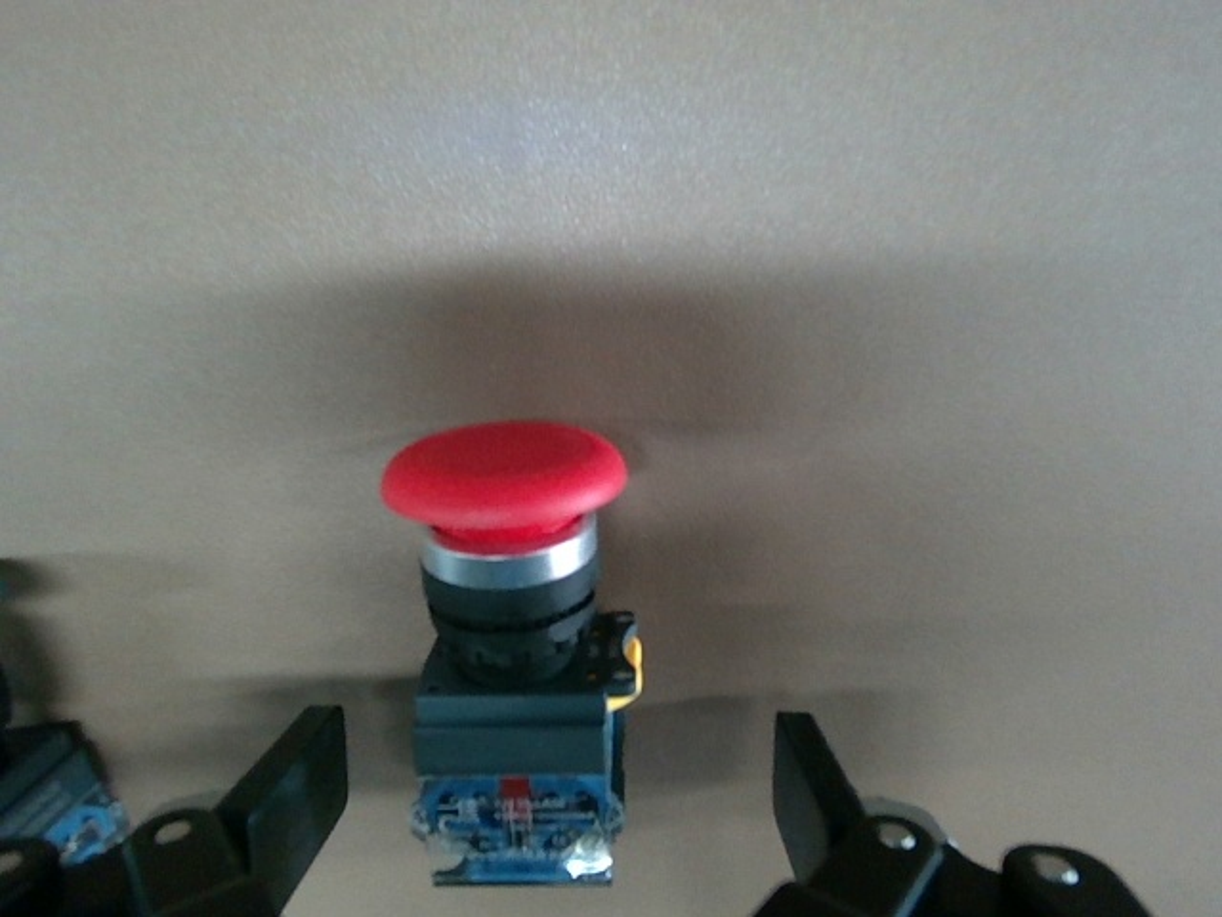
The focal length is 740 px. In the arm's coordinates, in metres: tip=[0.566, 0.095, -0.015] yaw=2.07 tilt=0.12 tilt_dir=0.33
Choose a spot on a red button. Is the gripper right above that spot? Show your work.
Red button: pixel (505, 652)
Spot straight below the gripper: (567, 730)
Error right in the image ~ -0.007 m
Error up in the image ~ 0.038 m
Image right, in the arm's axes = (cos(yaw), sin(yaw)) = (cos(2.07), sin(2.07)) = (-0.479, 0.878)
Image up, in the arm's axes = (-sin(yaw), cos(yaw)) = (-0.878, -0.479)
Move = error right * image right + error up * image up = -0.007 * (-0.479, 0.878) + 0.038 * (-0.878, -0.479) = (-0.030, -0.024) m
Target = tip + move = (0.566, 0.095) + (-0.030, -0.024) = (0.536, 0.071) m
Length of the move = sqrt((-0.030)**2 + (-0.024)**2) = 0.038 m
Lined up (within 0.02 m)? 0.038 >= 0.02, so no
